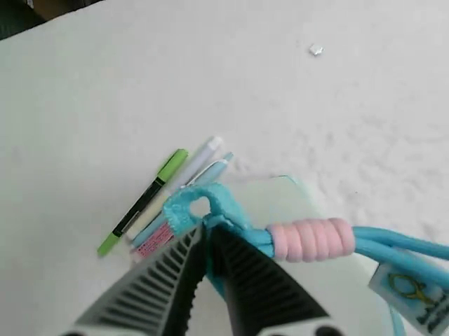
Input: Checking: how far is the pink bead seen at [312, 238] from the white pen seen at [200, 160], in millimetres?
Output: approximately 210 mm
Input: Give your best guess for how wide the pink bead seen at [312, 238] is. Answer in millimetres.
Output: approximately 16 mm
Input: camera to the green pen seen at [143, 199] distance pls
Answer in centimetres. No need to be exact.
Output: approximately 32 cm
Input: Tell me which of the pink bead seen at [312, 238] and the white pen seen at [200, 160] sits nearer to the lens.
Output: the pink bead
